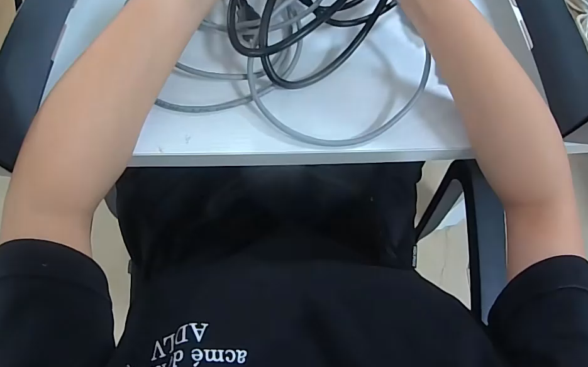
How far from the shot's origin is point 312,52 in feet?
1.016

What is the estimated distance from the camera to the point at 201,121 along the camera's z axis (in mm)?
281

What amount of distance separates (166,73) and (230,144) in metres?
0.071

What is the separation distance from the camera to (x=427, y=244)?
1096 mm

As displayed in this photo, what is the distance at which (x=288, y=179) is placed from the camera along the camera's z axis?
0.383 metres

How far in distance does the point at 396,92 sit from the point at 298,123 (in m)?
0.092

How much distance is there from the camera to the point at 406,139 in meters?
0.304

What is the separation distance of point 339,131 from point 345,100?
2.7cm

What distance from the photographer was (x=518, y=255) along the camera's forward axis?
0.270 meters

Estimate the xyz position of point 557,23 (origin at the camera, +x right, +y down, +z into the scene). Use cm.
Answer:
(32.5, -18.2, 35.8)

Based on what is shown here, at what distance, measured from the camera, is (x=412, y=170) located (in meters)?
0.536

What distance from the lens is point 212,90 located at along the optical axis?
0.291m

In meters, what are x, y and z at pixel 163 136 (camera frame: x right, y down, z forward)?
(-0.097, -0.034, 0.274)

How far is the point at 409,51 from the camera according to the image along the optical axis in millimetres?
335

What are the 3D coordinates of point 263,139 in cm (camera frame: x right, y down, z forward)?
(-2.3, -3.3, 28.5)
